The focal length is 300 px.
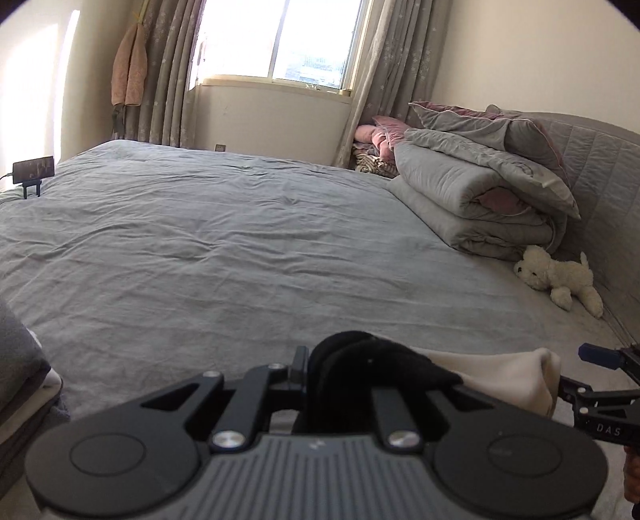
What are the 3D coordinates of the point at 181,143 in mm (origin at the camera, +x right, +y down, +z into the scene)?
(-1107, -1142, 2094)

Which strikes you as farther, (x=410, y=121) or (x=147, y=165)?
(x=410, y=121)

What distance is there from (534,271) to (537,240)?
21.9 cm

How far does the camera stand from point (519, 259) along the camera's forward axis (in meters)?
0.824

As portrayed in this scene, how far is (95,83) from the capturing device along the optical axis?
1.437 m

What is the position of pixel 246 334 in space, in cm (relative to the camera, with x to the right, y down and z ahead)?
(-8.5, 6.4, 35.5)

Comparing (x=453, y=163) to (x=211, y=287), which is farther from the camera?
(x=453, y=163)

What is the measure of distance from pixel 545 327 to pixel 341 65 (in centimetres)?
261.7

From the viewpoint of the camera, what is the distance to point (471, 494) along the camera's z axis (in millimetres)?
41

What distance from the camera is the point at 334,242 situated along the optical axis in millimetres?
651

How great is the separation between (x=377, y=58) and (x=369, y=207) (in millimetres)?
1787

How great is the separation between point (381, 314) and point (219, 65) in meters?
2.577

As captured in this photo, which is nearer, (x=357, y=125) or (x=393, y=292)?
(x=393, y=292)

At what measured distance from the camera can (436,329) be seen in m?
0.445

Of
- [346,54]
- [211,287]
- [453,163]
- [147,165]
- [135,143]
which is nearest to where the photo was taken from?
[211,287]

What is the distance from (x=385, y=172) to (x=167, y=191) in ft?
4.838

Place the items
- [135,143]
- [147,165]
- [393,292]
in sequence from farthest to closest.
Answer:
[135,143], [147,165], [393,292]

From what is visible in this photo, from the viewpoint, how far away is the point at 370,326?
0.425 m

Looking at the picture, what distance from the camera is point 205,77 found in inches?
76.45

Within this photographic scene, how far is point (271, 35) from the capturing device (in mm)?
1884

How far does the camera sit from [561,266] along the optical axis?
624 mm

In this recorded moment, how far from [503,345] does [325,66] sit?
2636 millimetres

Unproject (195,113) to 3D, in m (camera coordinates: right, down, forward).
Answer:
(-0.991, -1.389, 2.042)
